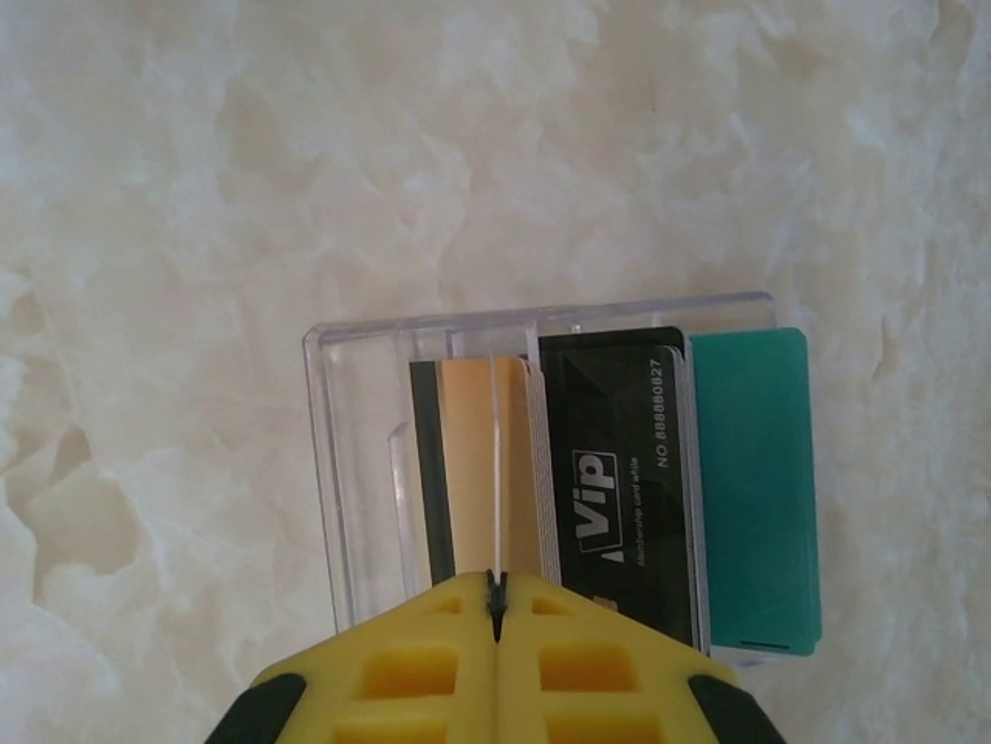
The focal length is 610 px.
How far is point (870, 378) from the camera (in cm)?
26.7
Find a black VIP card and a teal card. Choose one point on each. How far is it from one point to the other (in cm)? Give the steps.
Black VIP card: pixel (612, 481), depth: about 16.3 cm
Teal card: pixel (751, 489), depth: about 16.0 cm
Difference in the image plane: about 3.6 cm
Depth difference = 16.3 - 16.0 = 0.3 cm
Straight-line distance = sqrt(difference in the image plane^2 + depth difference^2) = sqrt(3.6^2 + 0.3^2) = 3.6 cm
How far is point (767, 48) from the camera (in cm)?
24.0
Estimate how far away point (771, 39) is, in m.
0.241
